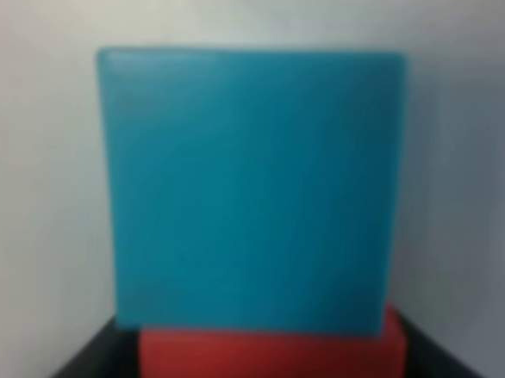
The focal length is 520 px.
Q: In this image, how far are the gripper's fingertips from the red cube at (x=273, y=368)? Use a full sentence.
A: The Euclidean distance from the gripper fingertips to the red cube at (x=273, y=368) is 2.6 centimetres.
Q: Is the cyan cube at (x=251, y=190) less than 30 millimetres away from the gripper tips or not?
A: Nope
